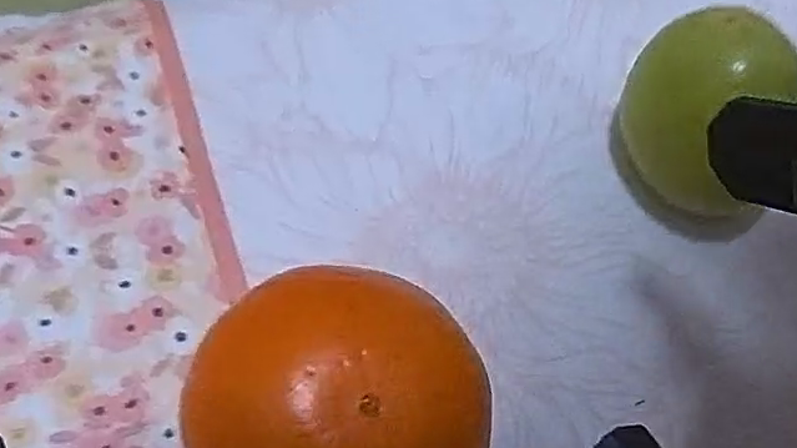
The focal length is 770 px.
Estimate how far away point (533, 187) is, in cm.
19.6
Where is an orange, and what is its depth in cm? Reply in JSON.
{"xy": [336, 419], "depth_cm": 12.0}
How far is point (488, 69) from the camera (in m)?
0.21
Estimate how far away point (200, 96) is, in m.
0.21
